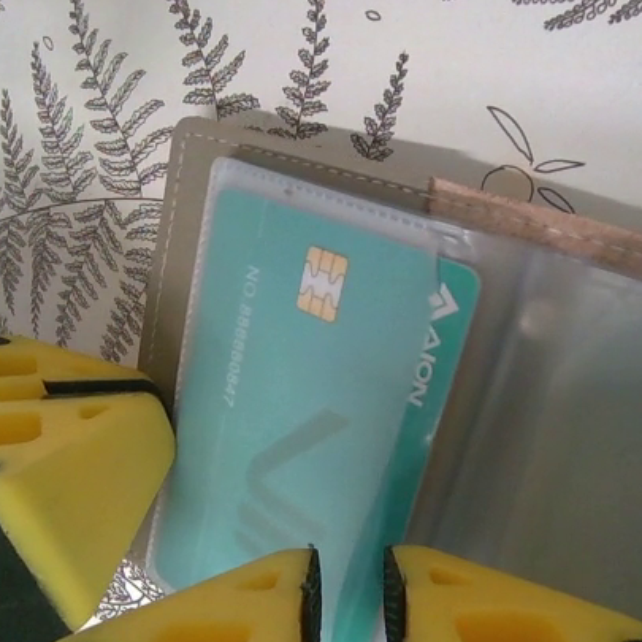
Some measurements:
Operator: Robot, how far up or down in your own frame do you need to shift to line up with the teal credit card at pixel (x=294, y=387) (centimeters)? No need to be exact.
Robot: 2 centimeters up
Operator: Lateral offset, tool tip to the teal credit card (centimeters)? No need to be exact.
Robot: 1 centimeter left
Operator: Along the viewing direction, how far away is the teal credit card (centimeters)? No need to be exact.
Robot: About 11 centimeters
